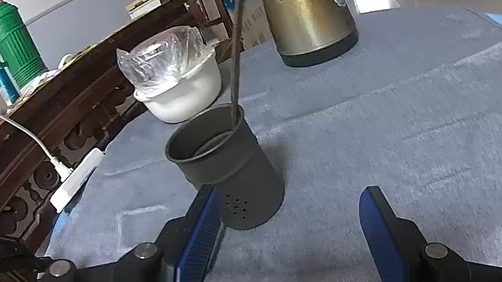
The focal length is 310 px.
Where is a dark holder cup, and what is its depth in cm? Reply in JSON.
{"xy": [224, 157], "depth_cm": 24.2}
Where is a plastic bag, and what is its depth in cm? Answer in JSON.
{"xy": [154, 66], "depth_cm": 49.7}
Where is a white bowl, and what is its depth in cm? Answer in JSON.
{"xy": [196, 89], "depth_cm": 53.1}
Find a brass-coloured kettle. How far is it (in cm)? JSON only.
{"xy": [310, 19], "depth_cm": 50.0}
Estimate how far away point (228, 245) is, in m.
0.272
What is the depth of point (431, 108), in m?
0.324
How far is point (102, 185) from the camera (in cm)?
46.4
